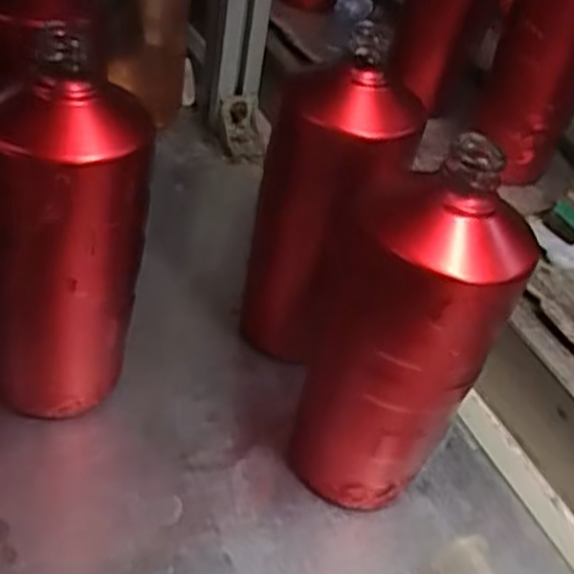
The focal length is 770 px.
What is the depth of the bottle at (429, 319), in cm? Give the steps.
Opposite edges: (499, 148), (317, 496)
Actual span ≈ 19.7 cm
Span in the image = √((499 - 317)² + (496 - 148)²) = 393 px
Depth = focal length · actual span / span in the image = 770 · 19.7 / 393 = 38.6 cm
